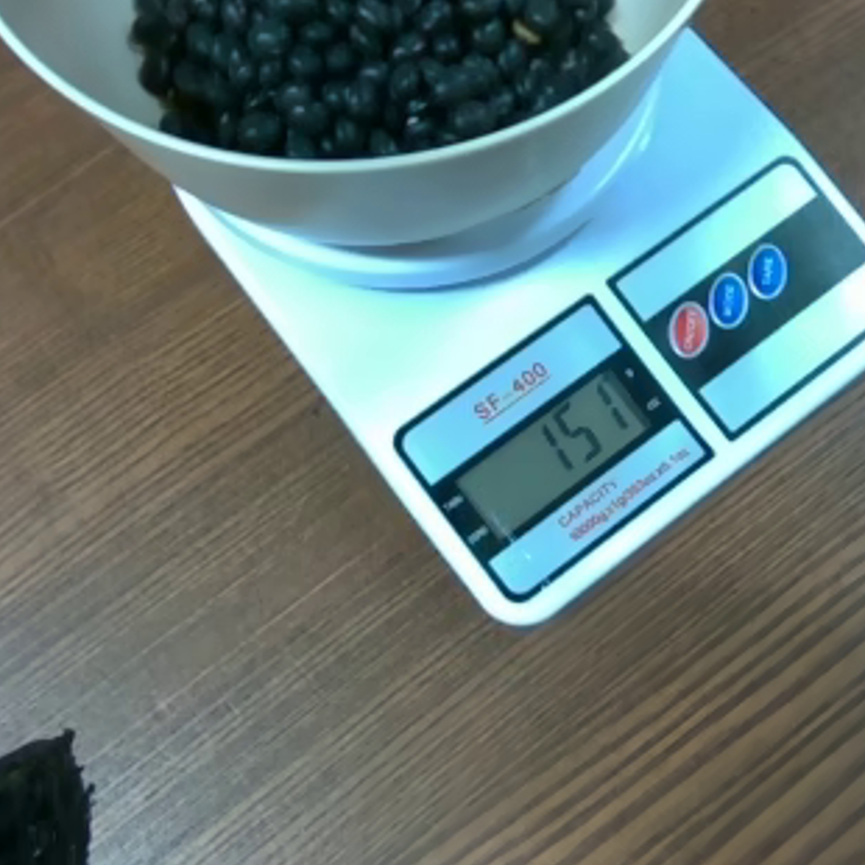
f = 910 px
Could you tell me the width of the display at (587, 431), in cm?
2.0 cm
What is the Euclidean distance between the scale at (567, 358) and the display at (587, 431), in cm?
approx 2.0 cm
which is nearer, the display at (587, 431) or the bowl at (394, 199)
The closer one is the bowl.
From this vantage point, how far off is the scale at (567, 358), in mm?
244 mm, roughly.
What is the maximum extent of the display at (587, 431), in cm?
5.1 cm end to end.
